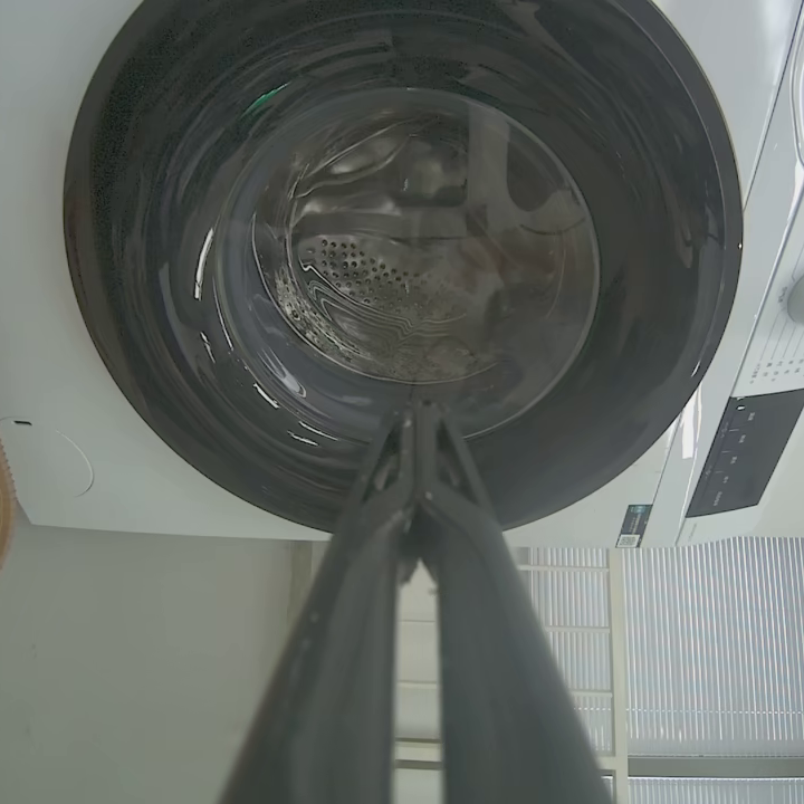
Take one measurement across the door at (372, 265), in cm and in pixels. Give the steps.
Physical size ≈ 49.5 cm
Opposite edges: (68, 265), (739, 265)
Size in pixels = 739 - 68 = 671 px
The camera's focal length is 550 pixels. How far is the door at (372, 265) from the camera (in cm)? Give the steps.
Distance from the camera = focal length · physical size / size in pixels = 550 · 49.5 / 671 = 40.6 cm
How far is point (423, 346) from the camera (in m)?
0.53
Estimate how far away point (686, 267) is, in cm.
39.3
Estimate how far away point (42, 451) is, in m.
0.57
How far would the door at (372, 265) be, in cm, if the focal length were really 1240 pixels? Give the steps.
Distance from the camera = focal length · physical size / size in pixels = 1240 · 49.5 / 671 = 91.5 cm
